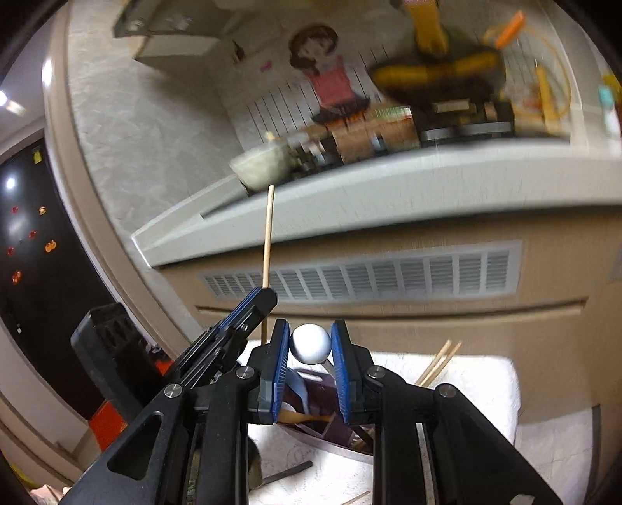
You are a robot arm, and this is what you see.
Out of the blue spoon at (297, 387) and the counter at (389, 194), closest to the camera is the counter.
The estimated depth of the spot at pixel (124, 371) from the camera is 10.7 cm.
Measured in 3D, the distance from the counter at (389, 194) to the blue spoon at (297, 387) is 28.1 cm.
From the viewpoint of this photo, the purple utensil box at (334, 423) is 25.0 cm away.
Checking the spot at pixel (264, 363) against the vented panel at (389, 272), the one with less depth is the spot at pixel (264, 363).
